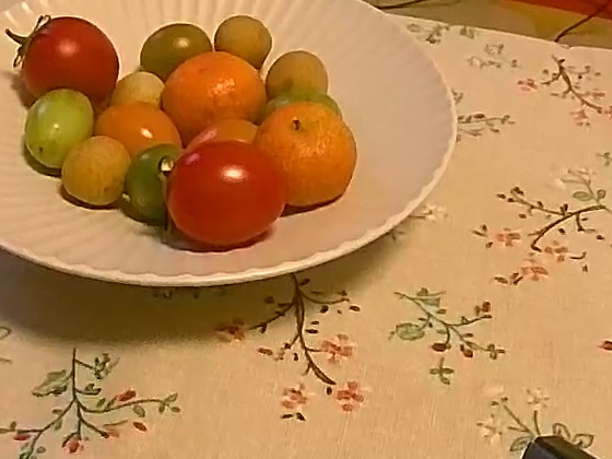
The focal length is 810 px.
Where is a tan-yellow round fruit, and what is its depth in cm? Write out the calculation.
Location: (96, 166)
Opposite edges: (85, 204), (103, 137)
Apparent size = √((103 − 85)² + (204 − 137)²) = 69 px
Real size ≈ 2.5 cm
Depth = focal length × real size ÷ apparent size = 810 × 2.5 ÷ 69 = 29.3 cm
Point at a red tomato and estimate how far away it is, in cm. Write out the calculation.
Location: (223, 190)
Opposite edges: (167, 193), (285, 193)
Apparent size = 285 − 167 = 118 px
Real size ≈ 3.7 cm
Depth = focal length × real size ÷ apparent size = 810 × 3.7 ÷ 118 = 25.4 cm
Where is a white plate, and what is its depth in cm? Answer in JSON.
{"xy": [387, 86], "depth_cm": 32.6}
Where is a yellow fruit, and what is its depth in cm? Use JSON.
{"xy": [296, 72], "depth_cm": 31.9}
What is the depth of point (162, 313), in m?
0.273
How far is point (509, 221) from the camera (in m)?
0.311
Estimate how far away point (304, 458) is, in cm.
23.6
